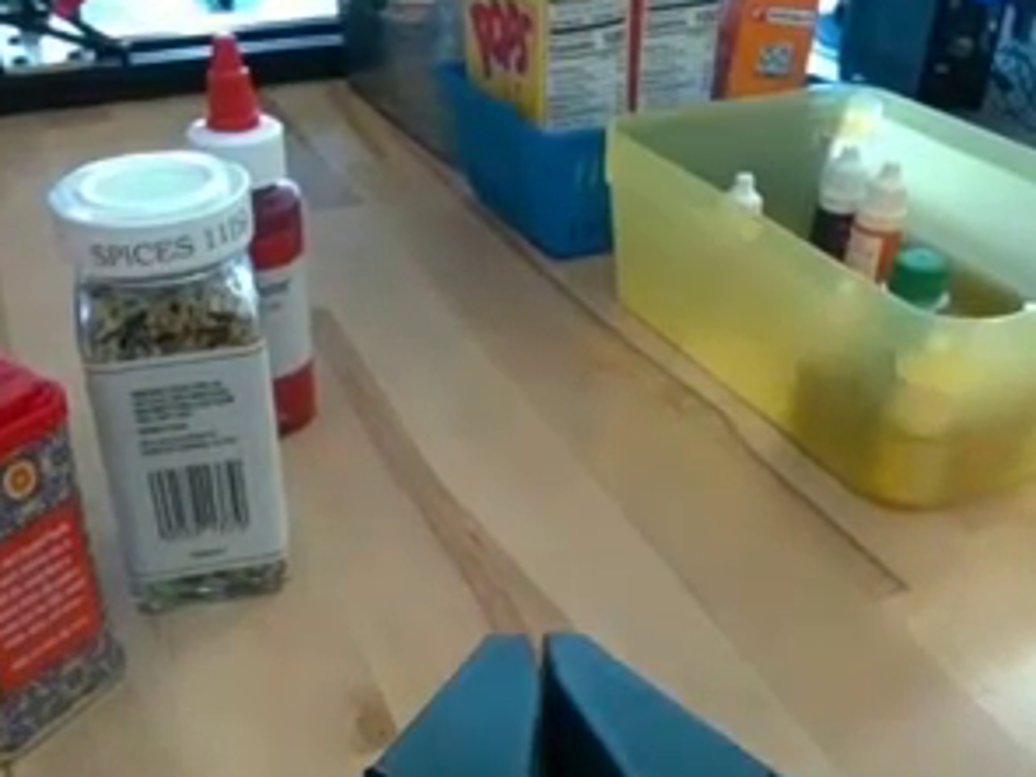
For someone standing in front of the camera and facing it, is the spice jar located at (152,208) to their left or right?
Right.

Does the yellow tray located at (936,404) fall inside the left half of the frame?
No.

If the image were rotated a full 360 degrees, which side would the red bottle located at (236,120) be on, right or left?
Left.

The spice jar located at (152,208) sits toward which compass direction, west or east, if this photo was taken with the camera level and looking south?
East.

